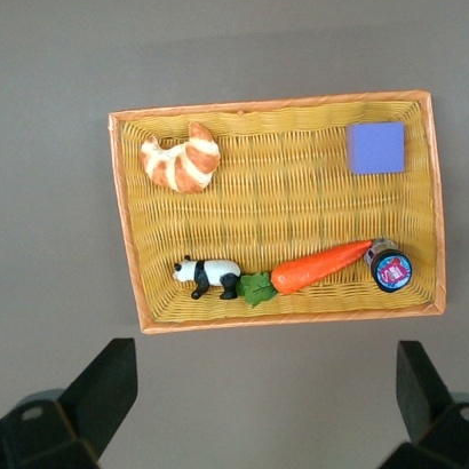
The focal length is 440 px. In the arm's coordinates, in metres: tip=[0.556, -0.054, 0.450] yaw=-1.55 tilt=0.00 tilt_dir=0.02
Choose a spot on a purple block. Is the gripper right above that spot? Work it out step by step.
Purple block: at (375, 145)
Where the gripper would land: (287, 217)
Gap right in the image ≈ 0.110 m
Gap up in the image ≈ 0.094 m
Image right, in the arm's axes = (cos(yaw), sin(yaw)) = (cos(-1.55), sin(-1.55)) = (0.021, -1.000)
Image up, in the arm's axes = (-sin(yaw), cos(yaw)) = (1.000, 0.021)
Move = gap right * image right + gap up * image up = 0.110 * (0.021, -1.000) + 0.094 * (1.000, 0.021) = (0.096, -0.108) m
New position = tip + move = (0.556, -0.054) + (0.096, -0.108) = (0.652, -0.162) m
Distance to move = sqrt(0.096^2 + (-0.108)^2) = 0.144 m
Lined up (within 0.02 m)? 0.144 >= 0.02, so no
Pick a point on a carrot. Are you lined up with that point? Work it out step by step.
Carrot: at (304, 271)
Where the gripper would land: (287, 217)
Gap right in the image ≈ 0.023 m
Gap up in the image ≈ -0.069 m
Image right, in the arm's axes = (cos(yaw), sin(yaw)) = (cos(-1.55), sin(-1.55)) = (0.021, -1.000)
Image up, in the arm's axes = (-sin(yaw), cos(yaw)) = (1.000, 0.021)
Move = gap right * image right + gap up * image up = 0.023 * (0.021, -1.000) + (-0.069) * (1.000, 0.021) = (-0.069, -0.024) m
New position = tip + move = (0.556, -0.054) + (-0.069, -0.024) = (0.487, -0.078) m
Distance to move = sqrt((-0.069)^2 + (-0.024)^2) = 0.073 m
Lined up (within 0.02 m)? 0.073 >= 0.02, so no
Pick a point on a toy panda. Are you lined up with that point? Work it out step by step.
Toy panda: at (207, 273)
Where the gripper would land: (287, 217)
Gap right in the image ≈ -0.107 m
Gap up in the image ≈ -0.071 m
Image right, in the arm's axes = (cos(yaw), sin(yaw)) = (cos(-1.55), sin(-1.55)) = (0.021, -1.000)
Image up, in the arm's axes = (-sin(yaw), cos(yaw)) = (1.000, 0.021)
Move = gap right * image right + gap up * image up = -0.107 * (0.021, -1.000) + (-0.071) * (1.000, 0.021) = (-0.073, 0.106) m
New position = tip + move = (0.556, -0.054) + (-0.073, 0.106) = (0.483, 0.052) m
Distance to move = sqrt((-0.073)^2 + 0.106^2) = 0.129 m
Lined up (within 0.02 m)? 0.129 >= 0.02, so no
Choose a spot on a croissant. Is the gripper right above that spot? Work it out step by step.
Croissant: at (184, 166)
Where the gripper would land: (287, 217)
Gap right in the image ≈ -0.127 m
Gap up in the image ≈ 0.073 m
Image right, in the arm's axes = (cos(yaw), sin(yaw)) = (cos(-1.55), sin(-1.55)) = (0.021, -1.000)
Image up, in the arm's axes = (-sin(yaw), cos(yaw)) = (1.000, 0.021)
Move = gap right * image right + gap up * image up = -0.127 * (0.021, -1.000) + 0.073 * (1.000, 0.021) = (0.070, 0.129) m
New position = tip + move = (0.556, -0.054) + (0.070, 0.129) = (0.626, 0.075) m
Distance to move = sqrt(0.070^2 + 0.129^2) = 0.147 m
Lined up (within 0.02 m)? 0.147 >= 0.02, so no
